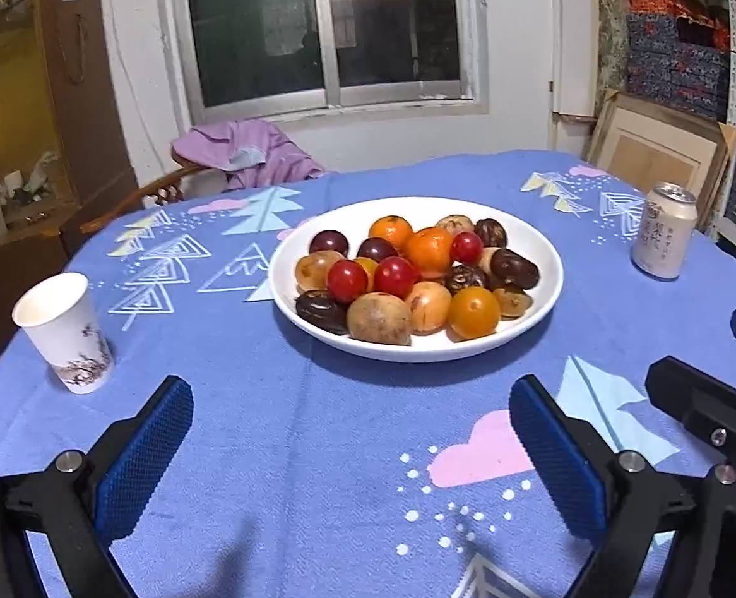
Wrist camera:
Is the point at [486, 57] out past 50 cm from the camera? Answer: yes
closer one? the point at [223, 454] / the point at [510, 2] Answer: the point at [223, 454]
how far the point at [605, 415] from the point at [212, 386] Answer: 28.0 cm
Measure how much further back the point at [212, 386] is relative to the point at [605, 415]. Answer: 4.9 cm
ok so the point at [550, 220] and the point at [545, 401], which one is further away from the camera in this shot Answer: the point at [550, 220]
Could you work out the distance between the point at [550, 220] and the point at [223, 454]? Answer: 44.0 cm
